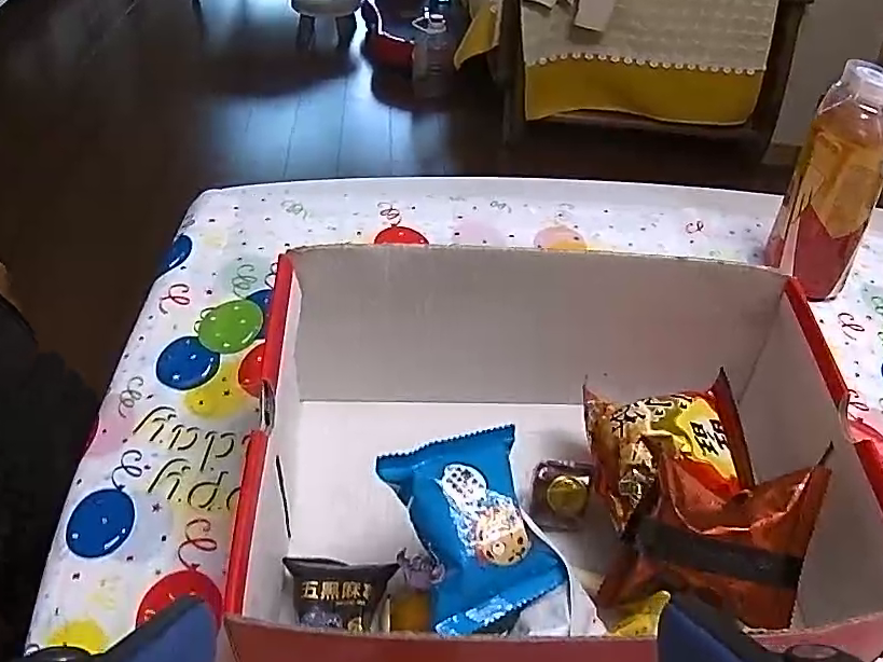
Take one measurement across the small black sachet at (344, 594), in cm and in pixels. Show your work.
Actual size: about 4.2 cm
Edges: (292, 592), (384, 597)
Apparent size = sqrt((384 - 292)^2 + (597 - 592)^2) = 92 px
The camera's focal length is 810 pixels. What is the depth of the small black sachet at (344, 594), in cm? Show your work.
Distance from the camera = focal length * actual size / apparent size = 810 * 4.2 / 92 = 37.0 cm
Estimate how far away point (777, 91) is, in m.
1.999
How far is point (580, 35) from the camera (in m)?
1.863
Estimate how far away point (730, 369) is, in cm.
46.7
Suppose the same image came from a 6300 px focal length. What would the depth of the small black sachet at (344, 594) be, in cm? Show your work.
Distance from the camera = focal length * actual size / apparent size = 6300 * 4.2 / 92 = 287.6 cm
